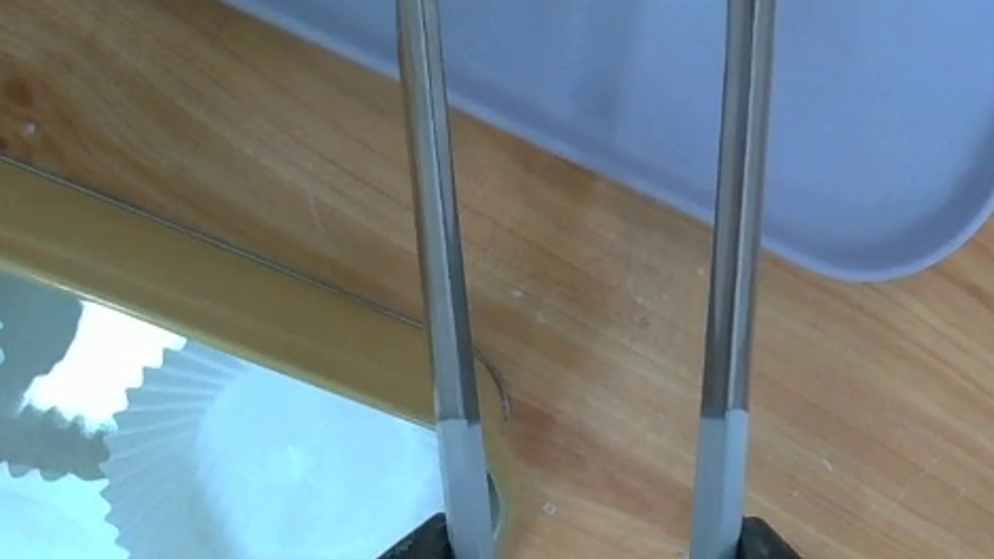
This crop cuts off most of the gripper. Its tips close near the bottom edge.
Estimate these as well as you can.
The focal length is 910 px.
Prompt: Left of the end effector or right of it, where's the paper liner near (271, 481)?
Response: left

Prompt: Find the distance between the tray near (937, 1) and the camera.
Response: 20.2 centimeters

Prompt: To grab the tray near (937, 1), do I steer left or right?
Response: right

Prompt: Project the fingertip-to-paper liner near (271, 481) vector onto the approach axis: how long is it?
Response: 4.2 centimeters

